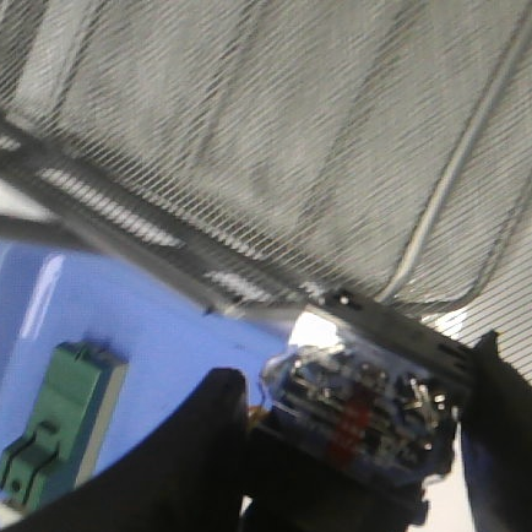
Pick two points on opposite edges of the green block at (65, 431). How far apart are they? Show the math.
Actual span ≈ 5.0 cm
Opposite edges: (32, 414), (98, 448)
Span in the image = sqrt((98 - 32)^2 + (448 - 414)^2) = 74 px
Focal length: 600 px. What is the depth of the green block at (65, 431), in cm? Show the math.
Distance = focal length * actual span / span in the image = 600 * 5.0 / 74 = 40.5 cm
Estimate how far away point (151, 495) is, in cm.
7.3
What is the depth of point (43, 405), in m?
0.418
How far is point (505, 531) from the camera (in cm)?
9.4
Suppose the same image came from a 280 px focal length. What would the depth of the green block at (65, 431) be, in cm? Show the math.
Distance = focal length * actual span / span in the image = 280 * 5.0 / 74 = 18.9 cm
